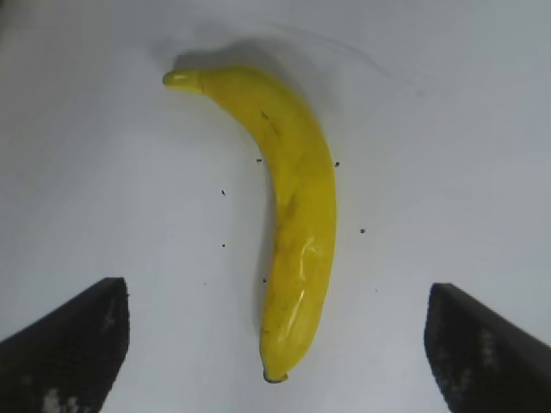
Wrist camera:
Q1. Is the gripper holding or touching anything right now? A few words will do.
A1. No, it's holding nothing.

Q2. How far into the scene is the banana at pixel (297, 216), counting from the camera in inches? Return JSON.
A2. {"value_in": 9.2}

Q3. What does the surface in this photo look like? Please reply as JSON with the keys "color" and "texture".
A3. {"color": "whitish grey", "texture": "mostly smooth, with small dark specks"}

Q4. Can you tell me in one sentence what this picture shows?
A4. A curved yellow banana lies on a pale surface dotted with dark specks, with the blurry dark tips of a gripper at the lower left and right.

